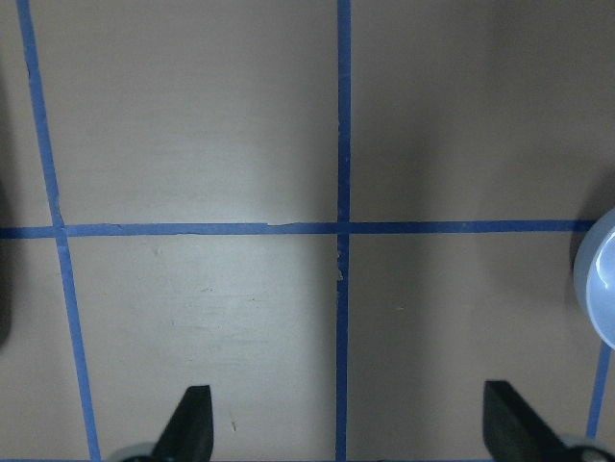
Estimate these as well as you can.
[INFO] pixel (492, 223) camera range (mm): 375
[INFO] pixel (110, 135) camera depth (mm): 358
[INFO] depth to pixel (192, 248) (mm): 382
